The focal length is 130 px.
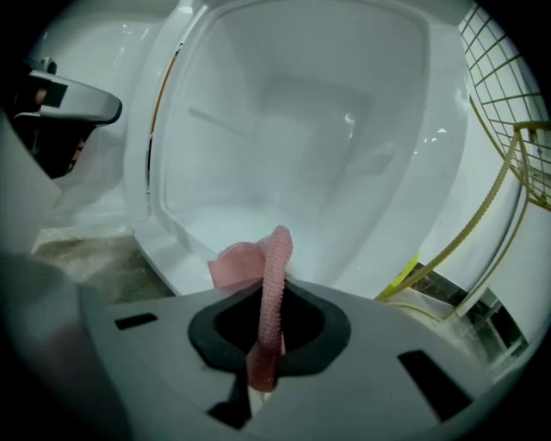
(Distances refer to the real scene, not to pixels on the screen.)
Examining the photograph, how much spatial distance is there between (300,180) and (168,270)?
0.782 feet

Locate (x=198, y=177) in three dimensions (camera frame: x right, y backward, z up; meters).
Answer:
(-0.123, -0.186, 0.061)

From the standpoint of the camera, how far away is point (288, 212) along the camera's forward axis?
256 mm

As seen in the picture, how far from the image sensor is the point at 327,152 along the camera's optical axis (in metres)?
0.198

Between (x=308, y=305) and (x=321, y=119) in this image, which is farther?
(x=321, y=119)

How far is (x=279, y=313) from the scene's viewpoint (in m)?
0.078

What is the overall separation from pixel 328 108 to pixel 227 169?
210mm

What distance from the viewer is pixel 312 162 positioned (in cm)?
21.3

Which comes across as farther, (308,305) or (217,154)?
(217,154)

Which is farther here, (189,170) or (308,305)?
(189,170)

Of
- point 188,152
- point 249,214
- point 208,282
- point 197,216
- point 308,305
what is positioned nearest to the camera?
point 308,305

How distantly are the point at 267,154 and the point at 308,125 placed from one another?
0.094 meters

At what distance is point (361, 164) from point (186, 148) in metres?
0.260

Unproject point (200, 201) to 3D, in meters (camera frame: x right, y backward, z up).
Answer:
(-0.129, -0.204, 0.025)

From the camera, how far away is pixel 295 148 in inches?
8.57

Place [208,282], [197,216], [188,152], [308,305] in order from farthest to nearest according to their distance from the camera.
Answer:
[197,216] → [188,152] → [208,282] → [308,305]

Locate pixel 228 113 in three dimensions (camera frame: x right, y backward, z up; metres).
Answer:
(-0.074, -0.168, 0.164)

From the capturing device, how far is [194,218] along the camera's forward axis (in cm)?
17.3

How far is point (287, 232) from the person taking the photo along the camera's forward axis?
10.1 centimetres

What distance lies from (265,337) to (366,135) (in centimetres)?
28.1

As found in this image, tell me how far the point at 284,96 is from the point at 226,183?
0.202 meters

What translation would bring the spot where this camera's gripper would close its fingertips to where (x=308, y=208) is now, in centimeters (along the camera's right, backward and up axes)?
(7.0, -13.3, 6.7)

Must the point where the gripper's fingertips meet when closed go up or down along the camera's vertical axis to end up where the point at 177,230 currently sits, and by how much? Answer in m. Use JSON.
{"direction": "up", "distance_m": 0.034}

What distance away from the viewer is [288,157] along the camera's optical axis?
22.7 centimetres

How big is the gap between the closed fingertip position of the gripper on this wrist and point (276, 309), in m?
0.032

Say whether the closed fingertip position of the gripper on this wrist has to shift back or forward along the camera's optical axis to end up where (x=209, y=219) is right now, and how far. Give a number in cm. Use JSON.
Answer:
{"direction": "forward", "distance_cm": 8.0}

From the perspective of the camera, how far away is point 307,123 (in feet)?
0.645
